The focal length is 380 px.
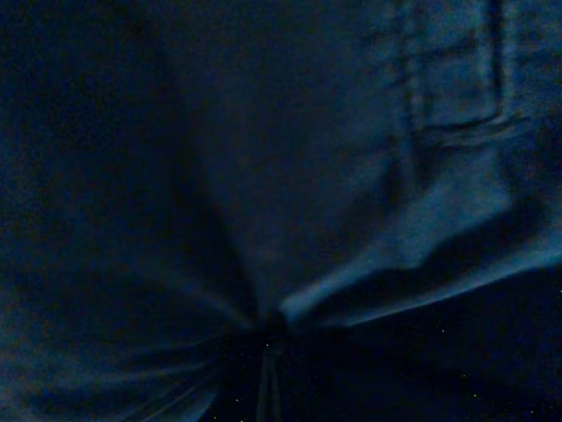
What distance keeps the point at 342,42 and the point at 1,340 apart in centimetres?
14.0

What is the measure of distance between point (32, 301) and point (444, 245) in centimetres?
13.6

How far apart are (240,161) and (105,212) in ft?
0.144

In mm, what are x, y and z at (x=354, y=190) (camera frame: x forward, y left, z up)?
(120, -23, 6)

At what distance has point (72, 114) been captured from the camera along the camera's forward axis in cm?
10.8

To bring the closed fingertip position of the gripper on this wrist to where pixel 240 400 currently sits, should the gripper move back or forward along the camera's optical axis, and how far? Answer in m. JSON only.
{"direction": "back", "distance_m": 0.035}

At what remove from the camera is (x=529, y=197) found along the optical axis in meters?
0.129

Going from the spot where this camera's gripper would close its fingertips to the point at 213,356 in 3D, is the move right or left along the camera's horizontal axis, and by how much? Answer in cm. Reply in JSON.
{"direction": "left", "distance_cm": 1.9}

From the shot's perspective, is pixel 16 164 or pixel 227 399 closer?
pixel 227 399

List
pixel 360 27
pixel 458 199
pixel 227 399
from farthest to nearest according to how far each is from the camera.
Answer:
1. pixel 458 199
2. pixel 360 27
3. pixel 227 399

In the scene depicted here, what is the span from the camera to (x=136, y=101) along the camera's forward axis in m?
0.107

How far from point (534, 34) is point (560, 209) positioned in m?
0.058

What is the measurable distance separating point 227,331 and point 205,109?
0.068m

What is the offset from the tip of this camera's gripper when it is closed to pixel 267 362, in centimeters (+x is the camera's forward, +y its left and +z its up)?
(-2.2, 0.0, 0.5)

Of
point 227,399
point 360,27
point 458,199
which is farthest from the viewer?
point 458,199

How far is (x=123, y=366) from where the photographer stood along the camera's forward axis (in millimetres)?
122

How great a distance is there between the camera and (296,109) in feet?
0.365

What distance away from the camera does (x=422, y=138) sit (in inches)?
4.70

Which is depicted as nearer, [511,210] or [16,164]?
[16,164]

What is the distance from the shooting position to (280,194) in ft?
0.380

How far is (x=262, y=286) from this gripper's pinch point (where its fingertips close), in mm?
25

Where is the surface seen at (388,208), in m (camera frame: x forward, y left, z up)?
(0.123, -0.034, 0.001)

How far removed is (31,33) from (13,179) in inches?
1.64

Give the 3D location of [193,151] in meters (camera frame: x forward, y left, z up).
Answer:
(0.111, 0.025, 0.017)

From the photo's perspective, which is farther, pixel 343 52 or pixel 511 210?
pixel 511 210

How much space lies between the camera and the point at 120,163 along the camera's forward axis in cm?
11.1

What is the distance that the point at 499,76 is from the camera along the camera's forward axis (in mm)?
115
